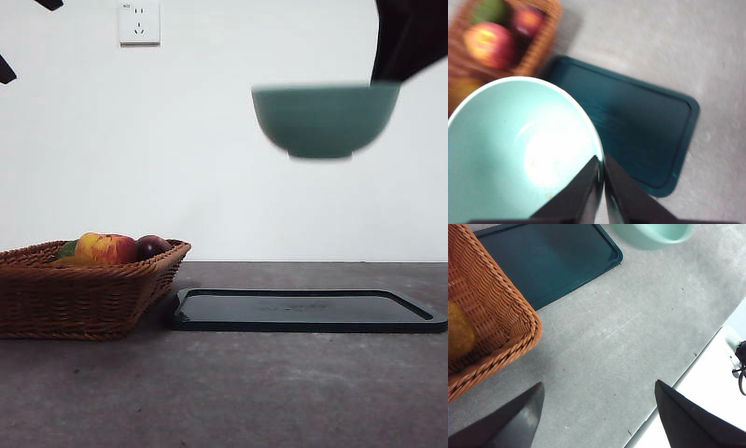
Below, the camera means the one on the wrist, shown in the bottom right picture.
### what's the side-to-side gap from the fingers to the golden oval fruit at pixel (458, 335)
16.3 centimeters to the left.

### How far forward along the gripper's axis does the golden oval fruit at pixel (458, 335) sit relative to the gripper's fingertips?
12.2 centimeters.

